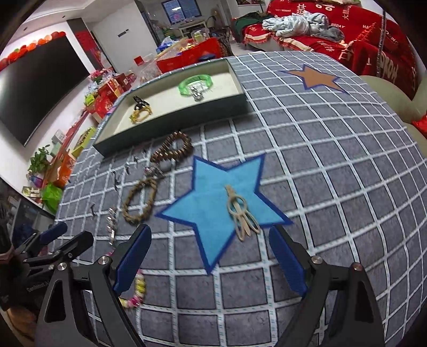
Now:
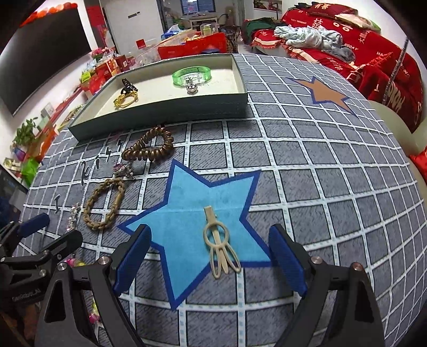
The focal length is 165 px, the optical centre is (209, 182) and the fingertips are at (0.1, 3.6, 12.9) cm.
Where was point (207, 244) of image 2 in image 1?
[231, 213]
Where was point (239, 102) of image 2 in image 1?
[240, 101]
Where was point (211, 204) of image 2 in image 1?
[230, 183]
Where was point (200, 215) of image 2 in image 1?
[222, 194]
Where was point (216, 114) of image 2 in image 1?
[222, 114]
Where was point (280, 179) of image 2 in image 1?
[282, 157]
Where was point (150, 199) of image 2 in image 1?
[180, 189]
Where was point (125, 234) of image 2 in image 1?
[162, 220]
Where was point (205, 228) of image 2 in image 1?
[227, 202]
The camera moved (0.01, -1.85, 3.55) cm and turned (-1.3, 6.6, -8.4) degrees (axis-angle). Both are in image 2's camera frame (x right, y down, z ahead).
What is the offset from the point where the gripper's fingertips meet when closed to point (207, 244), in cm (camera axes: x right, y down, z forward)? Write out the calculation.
Match in image 1: (231, 213)
Lens distortion: small
Without the rotation = (231, 213) rotated by (1.3, -6.6, 8.4) degrees = (207, 210)
Disparity in y = 210 - 244 = -34 px
Pixels from centre = 210 - 182 = 28 px
Depth = (focal length * move down - pixels from centre * move ahead) / disparity = (165 * (-1.85) - 28 * 3.55) / (-34) = (-305.25 - 99.4) / (-34) = -404.65 / (-34) = 11.9 cm
Right of the camera ≈ -0.1 cm
Down from the camera ≈ 4.7 cm
From the fingertips = (right, down, depth) - fingertips = (-0.1, 4.7, 11.9) - (0.1, 3.6, 12.9) = (-0.2, 1.1, -1.0) cm
Between the fingers? yes
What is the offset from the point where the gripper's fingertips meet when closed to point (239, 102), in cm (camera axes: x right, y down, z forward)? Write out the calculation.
Match in image 1: (240, 101)
Lens distortion: too large to triangulate
Estimated depth ≈ 17.3 cm
Right of the camera ≈ 3.6 cm
Down from the camera ≈ -9.3 cm
From the fingertips = (right, down, depth) - fingertips = (3.6, -9.3, 17.3) - (0.1, 3.6, 12.9) = (3.5, -12.9, 4.4) cm
Between the fingers? no
